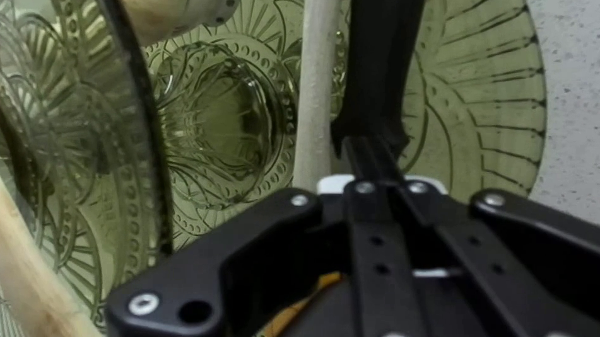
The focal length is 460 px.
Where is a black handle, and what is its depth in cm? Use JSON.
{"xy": [391, 5], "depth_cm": 17.5}
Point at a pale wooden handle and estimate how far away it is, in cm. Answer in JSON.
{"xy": [319, 43], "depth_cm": 18.3}
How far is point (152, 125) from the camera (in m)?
0.12
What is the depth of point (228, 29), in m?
0.25
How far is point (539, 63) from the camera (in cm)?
16.0
